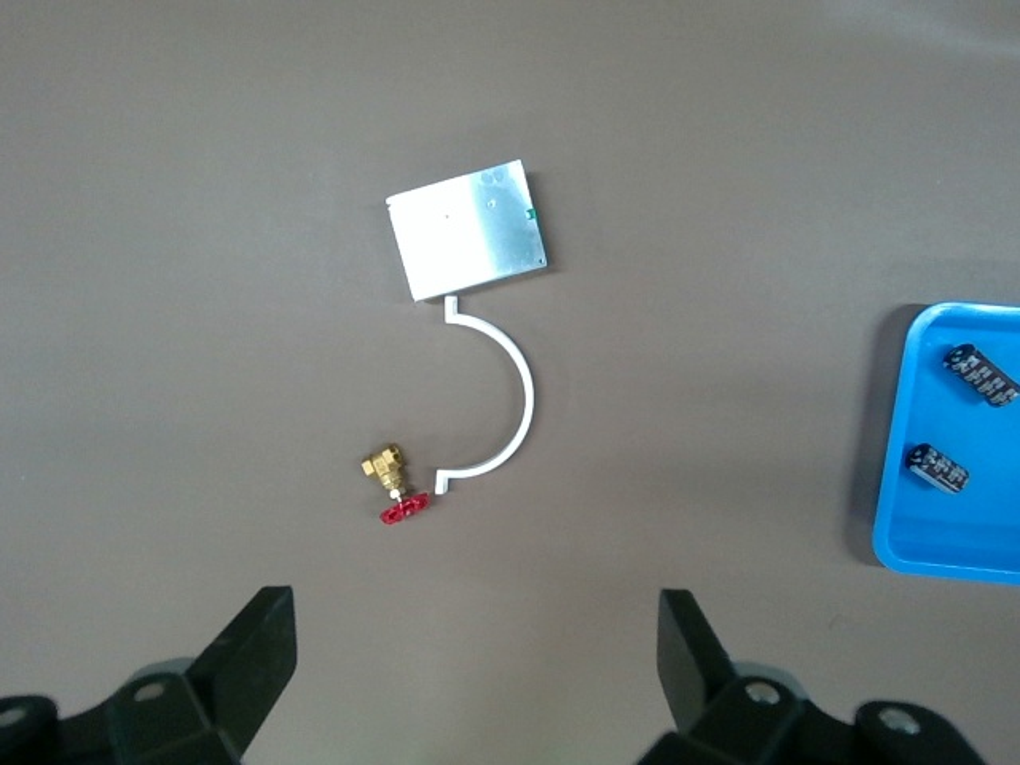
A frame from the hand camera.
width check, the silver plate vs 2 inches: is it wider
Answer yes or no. Yes.
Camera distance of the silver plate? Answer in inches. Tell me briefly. About 22.5 inches from the camera.
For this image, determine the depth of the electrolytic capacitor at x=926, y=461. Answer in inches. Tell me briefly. The electrolytic capacitor at x=926, y=461 sits about 22.9 inches away.
